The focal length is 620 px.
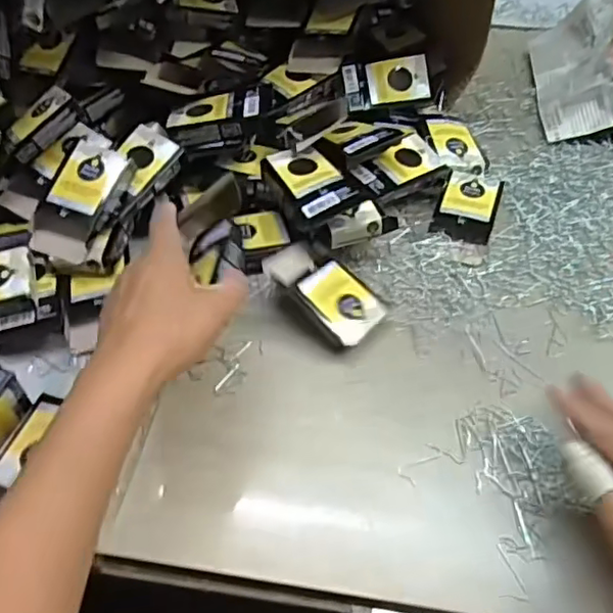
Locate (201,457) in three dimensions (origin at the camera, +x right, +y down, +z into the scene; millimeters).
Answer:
(-75, 108, 444)

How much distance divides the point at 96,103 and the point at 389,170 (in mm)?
291

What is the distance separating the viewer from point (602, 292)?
52.4 cm

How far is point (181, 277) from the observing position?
1.227 ft

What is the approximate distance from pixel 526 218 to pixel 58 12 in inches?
19.06

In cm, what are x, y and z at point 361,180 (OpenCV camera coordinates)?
(4.9, -11.4, 55.8)

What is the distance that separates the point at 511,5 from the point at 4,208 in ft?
2.315

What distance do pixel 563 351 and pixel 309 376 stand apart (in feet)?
0.660

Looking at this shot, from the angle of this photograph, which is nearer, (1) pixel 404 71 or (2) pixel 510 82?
(1) pixel 404 71

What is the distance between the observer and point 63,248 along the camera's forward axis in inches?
20.14

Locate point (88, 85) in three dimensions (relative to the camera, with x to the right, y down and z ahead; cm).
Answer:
(-20.8, -21.1, 59.1)

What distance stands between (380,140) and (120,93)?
10.37 inches

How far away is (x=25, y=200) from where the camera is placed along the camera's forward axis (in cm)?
55.9

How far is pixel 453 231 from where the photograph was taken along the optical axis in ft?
1.849

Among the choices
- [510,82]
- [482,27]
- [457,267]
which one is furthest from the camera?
[510,82]

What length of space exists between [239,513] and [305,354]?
0.137 meters

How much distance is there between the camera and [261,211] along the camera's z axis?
1.888 ft

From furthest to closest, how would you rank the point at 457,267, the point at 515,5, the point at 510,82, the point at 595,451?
the point at 515,5
the point at 510,82
the point at 457,267
the point at 595,451

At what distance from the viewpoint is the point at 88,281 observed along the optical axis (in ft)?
1.706

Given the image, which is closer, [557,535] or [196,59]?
[557,535]

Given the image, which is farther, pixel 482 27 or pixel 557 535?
pixel 482 27

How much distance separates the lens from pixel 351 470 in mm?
437

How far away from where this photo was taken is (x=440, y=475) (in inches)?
16.89
